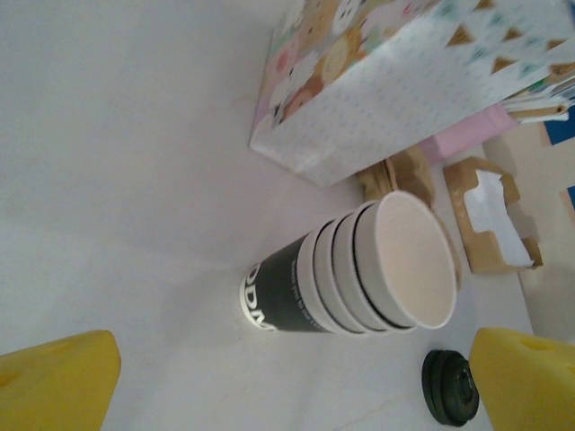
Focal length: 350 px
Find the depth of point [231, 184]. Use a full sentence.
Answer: From the lens, point [231, 184] is about 0.349 m away.
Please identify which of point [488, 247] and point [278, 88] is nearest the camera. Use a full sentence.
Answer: Point [488, 247] and point [278, 88] differ in depth, and the closer of them is point [278, 88].
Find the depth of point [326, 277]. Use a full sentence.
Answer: Looking through the camera, point [326, 277] is about 0.212 m away.
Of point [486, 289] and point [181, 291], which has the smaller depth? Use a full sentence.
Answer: Comparing point [486, 289] with point [181, 291], the nearer to the camera is point [181, 291].
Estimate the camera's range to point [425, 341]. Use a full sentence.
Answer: The picture puts point [425, 341] at a depth of 0.471 m.
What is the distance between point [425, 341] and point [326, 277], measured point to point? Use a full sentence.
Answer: Going straight from point [425, 341] to point [326, 277] covers 0.333 m.
